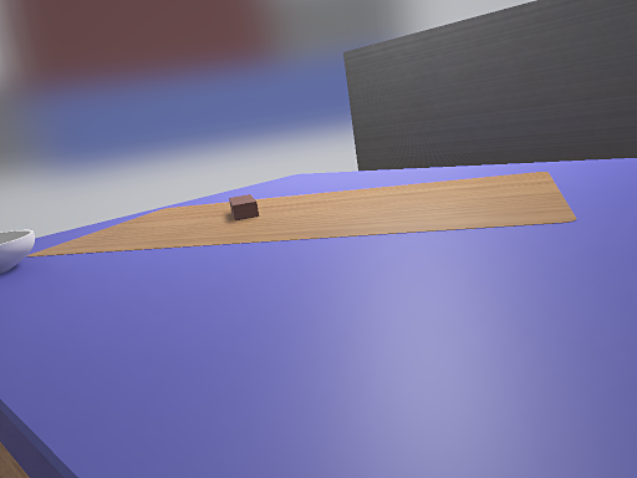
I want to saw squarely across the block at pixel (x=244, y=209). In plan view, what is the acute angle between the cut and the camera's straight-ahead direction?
77°
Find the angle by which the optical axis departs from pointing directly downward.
77°
